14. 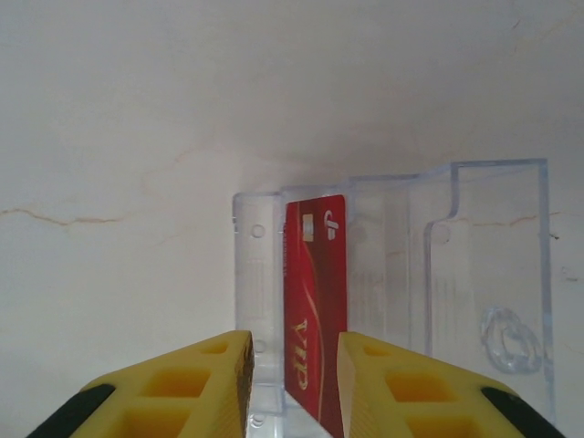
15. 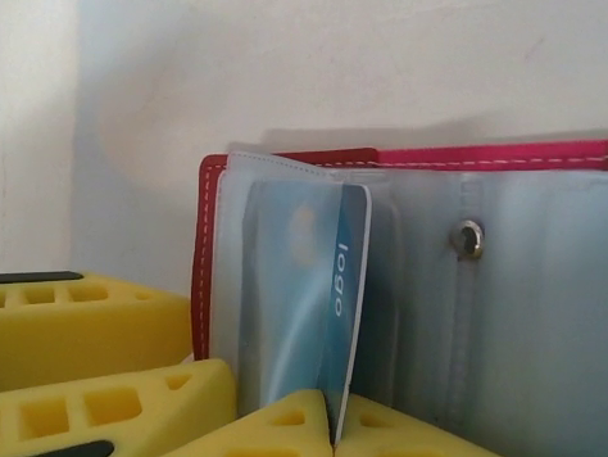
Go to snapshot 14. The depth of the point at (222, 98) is 7.7 in.
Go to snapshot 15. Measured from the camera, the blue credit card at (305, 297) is 4.2 in away.
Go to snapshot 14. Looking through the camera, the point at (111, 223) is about 7.8 in away.
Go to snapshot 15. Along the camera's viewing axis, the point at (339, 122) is 4.4 in out.
